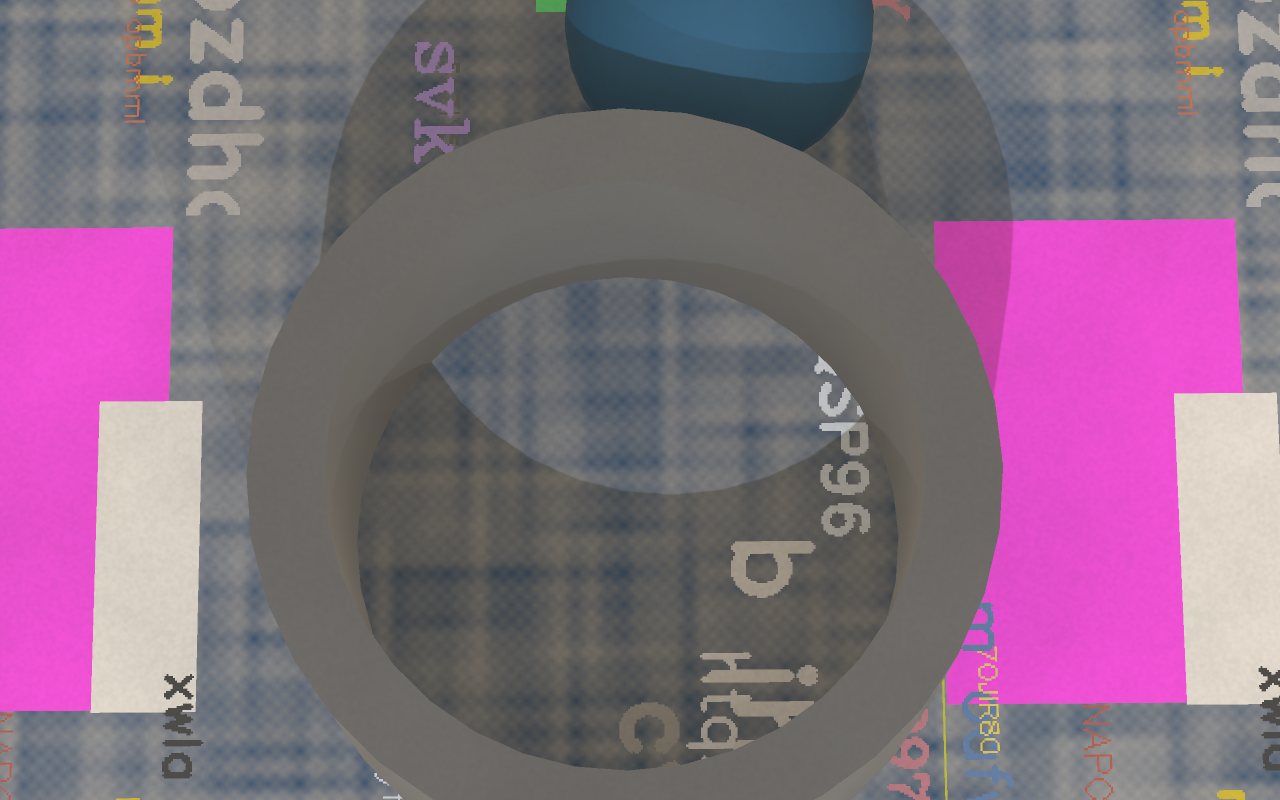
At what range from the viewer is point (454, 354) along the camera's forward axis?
47.9 centimetres

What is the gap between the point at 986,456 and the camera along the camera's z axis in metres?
0.43

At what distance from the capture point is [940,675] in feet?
1.38

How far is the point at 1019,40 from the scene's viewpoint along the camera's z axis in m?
0.49

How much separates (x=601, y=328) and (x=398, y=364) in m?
0.03

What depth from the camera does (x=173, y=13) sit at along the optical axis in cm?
49.0

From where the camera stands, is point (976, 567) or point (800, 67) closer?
point (976, 567)

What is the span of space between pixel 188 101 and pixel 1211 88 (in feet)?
0.49

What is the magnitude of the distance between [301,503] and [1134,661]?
0.400 feet

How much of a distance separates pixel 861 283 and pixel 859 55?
0.04m

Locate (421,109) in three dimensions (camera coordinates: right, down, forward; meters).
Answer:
(-0.032, -0.042, 0.487)

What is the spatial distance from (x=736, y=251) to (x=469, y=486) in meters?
0.05

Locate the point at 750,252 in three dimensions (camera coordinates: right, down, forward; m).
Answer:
(0.015, -0.020, 0.453)

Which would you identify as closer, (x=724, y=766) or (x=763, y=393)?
(x=724, y=766)

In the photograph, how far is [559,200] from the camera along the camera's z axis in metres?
0.44

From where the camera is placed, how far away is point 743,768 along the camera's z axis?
0.42 m

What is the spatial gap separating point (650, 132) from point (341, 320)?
0.153 feet

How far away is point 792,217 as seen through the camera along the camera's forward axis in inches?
17.05

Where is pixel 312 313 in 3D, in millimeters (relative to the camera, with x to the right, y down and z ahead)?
(-42, -11, 431)

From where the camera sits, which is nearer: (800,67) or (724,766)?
(724,766)

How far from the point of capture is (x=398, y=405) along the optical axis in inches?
18.79
